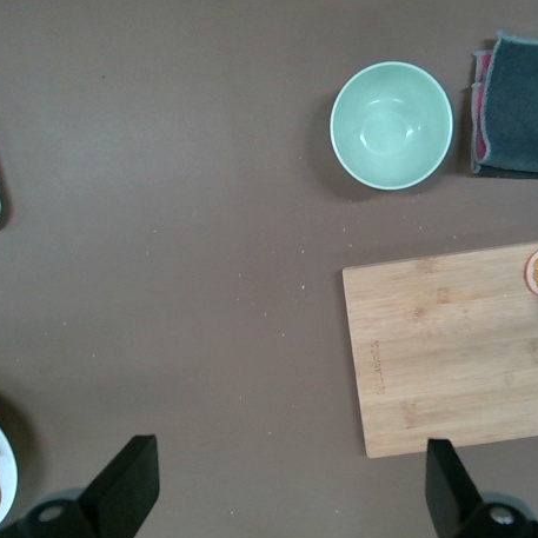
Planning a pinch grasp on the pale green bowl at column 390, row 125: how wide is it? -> about 12.0 centimeters
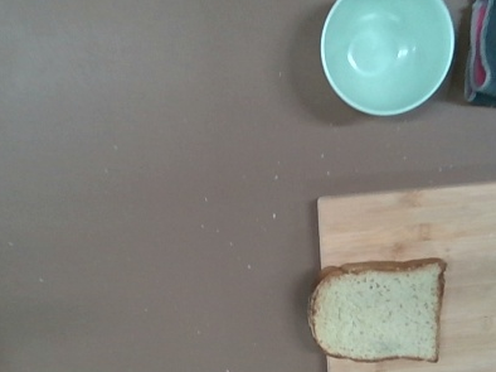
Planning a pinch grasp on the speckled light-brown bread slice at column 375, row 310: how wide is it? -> about 14.0 centimeters
